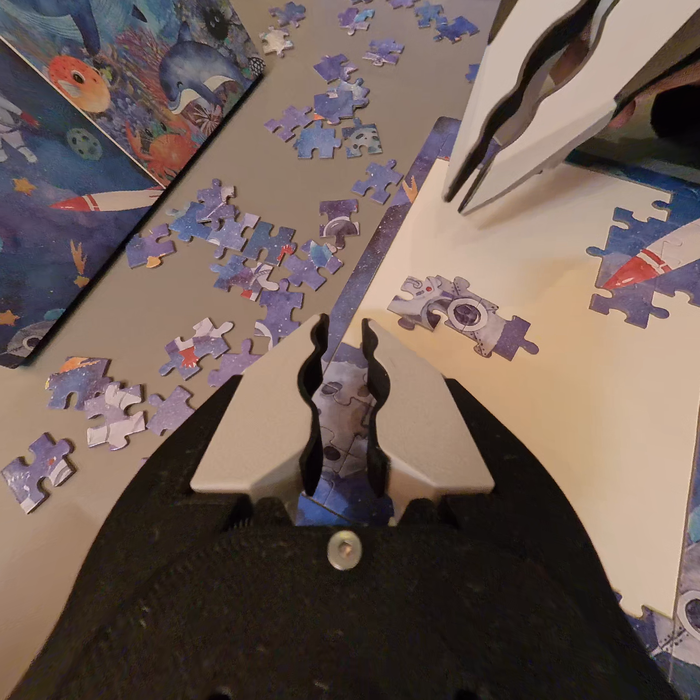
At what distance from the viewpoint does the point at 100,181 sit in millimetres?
189

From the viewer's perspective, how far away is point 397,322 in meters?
0.179

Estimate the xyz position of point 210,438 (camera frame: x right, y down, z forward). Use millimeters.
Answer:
(-35, 22, 74)

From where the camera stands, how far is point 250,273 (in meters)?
0.195

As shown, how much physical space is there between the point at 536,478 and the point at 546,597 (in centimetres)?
2.6

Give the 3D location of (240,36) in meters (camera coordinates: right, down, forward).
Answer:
(-0.088, -0.253, 0.237)

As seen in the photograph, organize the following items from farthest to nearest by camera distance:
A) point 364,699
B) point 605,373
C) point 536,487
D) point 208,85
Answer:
point 208,85 > point 605,373 > point 536,487 > point 364,699

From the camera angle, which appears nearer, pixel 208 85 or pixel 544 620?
pixel 544 620

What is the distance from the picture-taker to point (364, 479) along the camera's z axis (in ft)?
0.495

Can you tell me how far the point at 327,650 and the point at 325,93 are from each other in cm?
33.5

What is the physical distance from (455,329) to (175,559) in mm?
162

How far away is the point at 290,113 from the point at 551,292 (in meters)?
0.244

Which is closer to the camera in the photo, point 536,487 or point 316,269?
point 536,487

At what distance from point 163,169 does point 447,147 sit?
211 millimetres

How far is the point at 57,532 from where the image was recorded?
0.149 m

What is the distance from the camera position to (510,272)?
18.6 centimetres

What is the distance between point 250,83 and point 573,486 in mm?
368

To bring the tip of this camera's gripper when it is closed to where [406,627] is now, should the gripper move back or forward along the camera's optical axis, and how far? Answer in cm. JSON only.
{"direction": "back", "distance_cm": 11.1}

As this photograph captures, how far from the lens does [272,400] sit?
0.086 m

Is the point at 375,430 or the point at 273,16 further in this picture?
the point at 273,16

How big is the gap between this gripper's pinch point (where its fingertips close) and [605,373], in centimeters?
14.4

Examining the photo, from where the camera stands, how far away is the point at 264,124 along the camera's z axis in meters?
0.240

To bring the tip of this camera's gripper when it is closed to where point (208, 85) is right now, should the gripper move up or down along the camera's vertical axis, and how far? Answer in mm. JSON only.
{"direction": "up", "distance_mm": 189}

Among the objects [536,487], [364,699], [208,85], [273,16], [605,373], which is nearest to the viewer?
[364,699]

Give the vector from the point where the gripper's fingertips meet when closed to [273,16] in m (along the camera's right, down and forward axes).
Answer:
(-0.076, -0.314, 0.137)

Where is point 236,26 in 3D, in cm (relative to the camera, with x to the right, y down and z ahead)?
(-9.0, -25.7, 23.4)

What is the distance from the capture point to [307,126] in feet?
0.786
